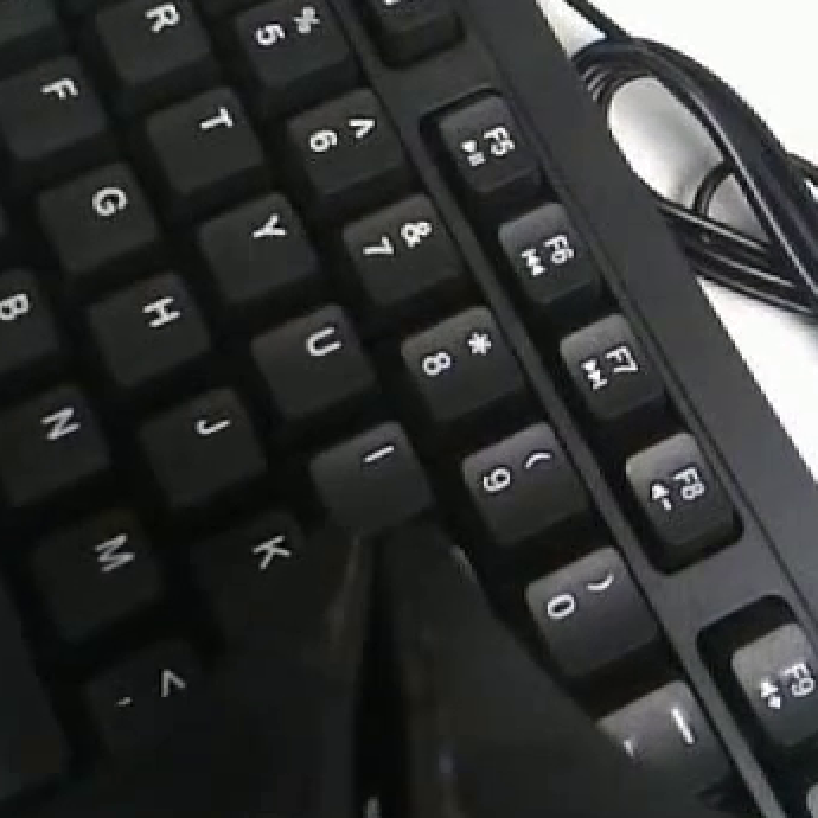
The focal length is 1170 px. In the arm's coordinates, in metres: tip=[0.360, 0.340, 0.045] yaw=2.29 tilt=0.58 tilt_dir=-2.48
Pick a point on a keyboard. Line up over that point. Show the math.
Keyboard: pixel (58, 252)
Going straight down, the gripper lands at: (358, 660)
Error right in the image ≈ -0.043 m
Error up in the image ≈ 0.055 m
Image right, in the arm's axes = (cos(yaw), sin(yaw)) = (cos(2.29), sin(2.29)) = (-0.659, 0.752)
Image up, in the arm's axes = (-sin(yaw), cos(yaw)) = (-0.752, -0.659)
Move = error right × image right + error up × image up = -0.043 × (-0.659, 0.752) + 0.055 × (-0.752, -0.659) = (-0.013, -0.069) m
Goal = tip + move = (0.360, 0.340) + (-0.013, -0.069) = (0.347, 0.271) m
Distance to move = √((-0.013)² + (-0.069)²) = 0.070 m
Lined up before moving (within 0.02 m)? 0.070 ≥ 0.02, so no
